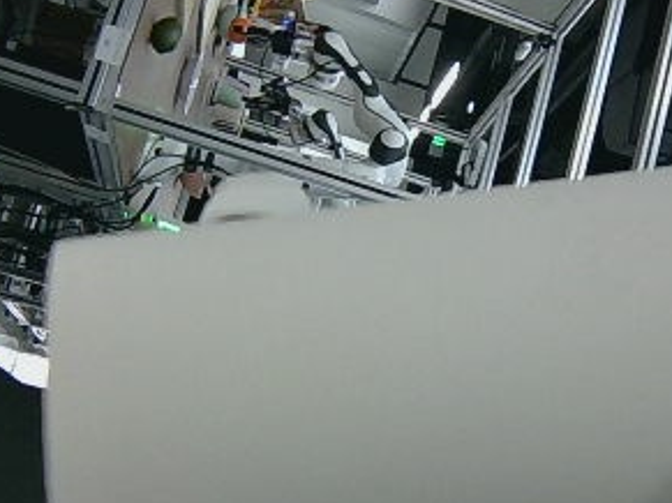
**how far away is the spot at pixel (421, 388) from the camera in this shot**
about 11.4 cm

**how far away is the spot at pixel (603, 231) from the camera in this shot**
about 12.1 cm

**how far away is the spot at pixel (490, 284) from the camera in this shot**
about 11.9 cm

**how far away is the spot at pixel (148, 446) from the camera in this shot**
about 11.8 cm

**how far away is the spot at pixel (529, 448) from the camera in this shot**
about 11.1 cm

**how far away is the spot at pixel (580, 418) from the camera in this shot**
about 11.1 cm

